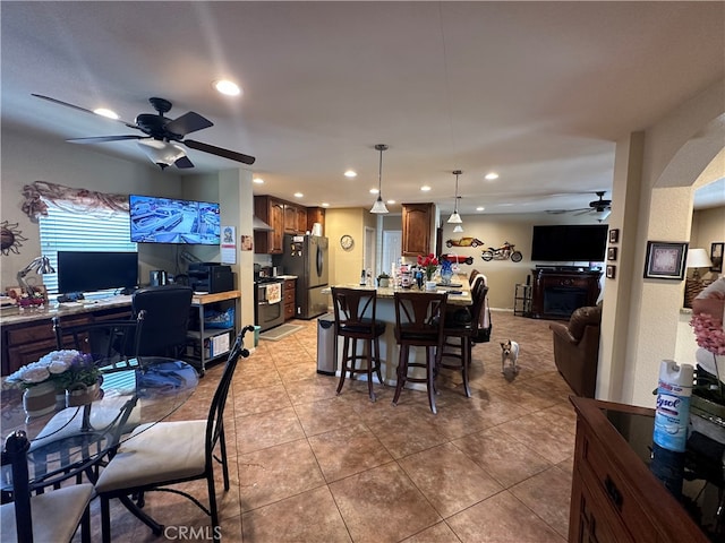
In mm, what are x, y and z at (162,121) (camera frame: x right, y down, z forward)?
(-1293, -971, 1975)

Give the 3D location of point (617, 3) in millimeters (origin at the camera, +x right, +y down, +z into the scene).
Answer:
(975, -1022, 1165)

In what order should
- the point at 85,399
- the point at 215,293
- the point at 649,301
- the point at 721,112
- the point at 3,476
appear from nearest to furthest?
the point at 3,476
the point at 85,399
the point at 721,112
the point at 649,301
the point at 215,293

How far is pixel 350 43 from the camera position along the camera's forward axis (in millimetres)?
1431

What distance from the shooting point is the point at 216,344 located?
369cm

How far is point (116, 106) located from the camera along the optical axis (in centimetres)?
214

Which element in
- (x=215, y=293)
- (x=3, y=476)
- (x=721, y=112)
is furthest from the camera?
(x=215, y=293)

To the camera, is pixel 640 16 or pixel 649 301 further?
pixel 649 301

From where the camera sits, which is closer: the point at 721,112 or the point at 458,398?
the point at 721,112

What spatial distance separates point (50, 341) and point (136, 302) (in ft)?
2.32

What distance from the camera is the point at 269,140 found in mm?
2760

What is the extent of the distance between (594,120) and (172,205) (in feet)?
13.7

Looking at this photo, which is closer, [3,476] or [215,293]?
[3,476]

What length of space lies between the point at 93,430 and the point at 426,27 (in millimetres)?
2301

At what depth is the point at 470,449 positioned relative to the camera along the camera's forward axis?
225 cm

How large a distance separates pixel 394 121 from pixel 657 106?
1729mm

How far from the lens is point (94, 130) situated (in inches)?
104

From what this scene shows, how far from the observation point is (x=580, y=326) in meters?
3.08

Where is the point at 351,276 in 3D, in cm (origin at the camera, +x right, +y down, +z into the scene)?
(-25, 12, 714)

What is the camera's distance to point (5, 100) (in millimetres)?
2090

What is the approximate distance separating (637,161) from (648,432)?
238cm

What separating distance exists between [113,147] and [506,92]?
3.58m

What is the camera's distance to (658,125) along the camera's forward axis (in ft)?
7.38
